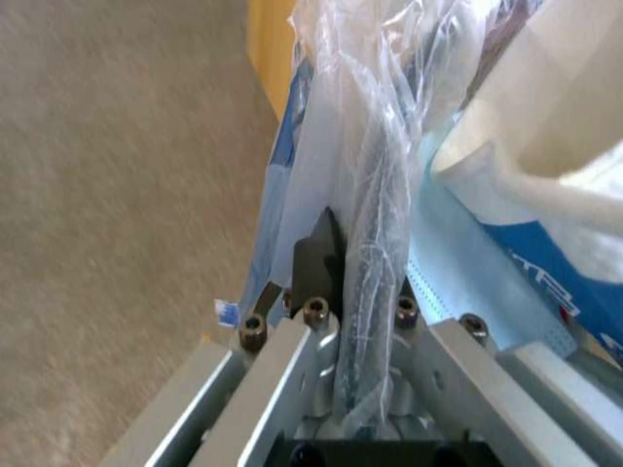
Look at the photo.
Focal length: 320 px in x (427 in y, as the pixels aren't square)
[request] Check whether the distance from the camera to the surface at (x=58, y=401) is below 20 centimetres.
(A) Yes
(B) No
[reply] (B)
